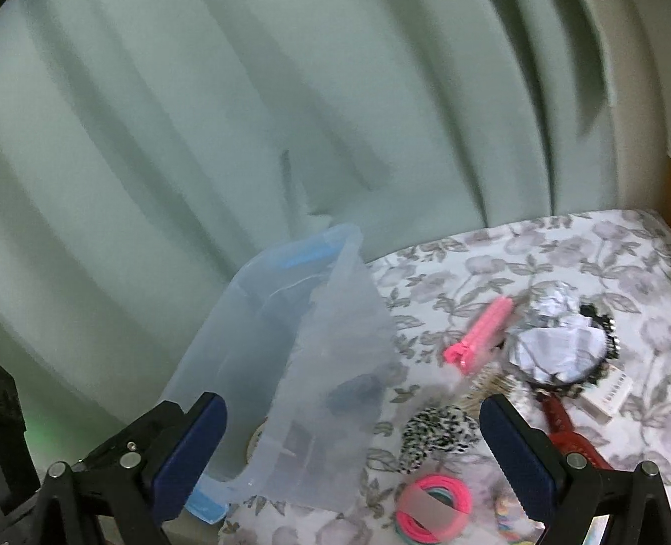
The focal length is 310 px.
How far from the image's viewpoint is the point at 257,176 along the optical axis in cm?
47.4

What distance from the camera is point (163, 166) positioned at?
0.434 m

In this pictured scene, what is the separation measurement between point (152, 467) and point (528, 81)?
1.510 ft

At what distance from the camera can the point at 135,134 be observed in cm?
38.7

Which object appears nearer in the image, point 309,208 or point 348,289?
point 348,289

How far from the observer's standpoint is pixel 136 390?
1.241ft

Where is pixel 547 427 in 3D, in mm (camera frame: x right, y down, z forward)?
(198, 140, 207)

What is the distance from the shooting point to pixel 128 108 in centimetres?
36.0

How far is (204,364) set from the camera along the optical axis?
0.348 m

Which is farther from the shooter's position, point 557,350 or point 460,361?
point 460,361

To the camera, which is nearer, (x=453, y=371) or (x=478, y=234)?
(x=453, y=371)

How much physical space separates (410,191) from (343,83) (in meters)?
0.192

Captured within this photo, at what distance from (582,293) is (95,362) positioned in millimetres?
668

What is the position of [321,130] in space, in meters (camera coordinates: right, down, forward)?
(-0.022, -0.204, 0.405)

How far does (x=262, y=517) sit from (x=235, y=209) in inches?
17.84

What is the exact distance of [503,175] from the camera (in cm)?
36.9

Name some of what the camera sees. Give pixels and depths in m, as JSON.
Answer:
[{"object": "leopard scrunchie", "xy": [437, 432], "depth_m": 0.231}, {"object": "pink clip", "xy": [481, 335], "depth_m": 0.314}]

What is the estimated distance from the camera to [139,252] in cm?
40.0
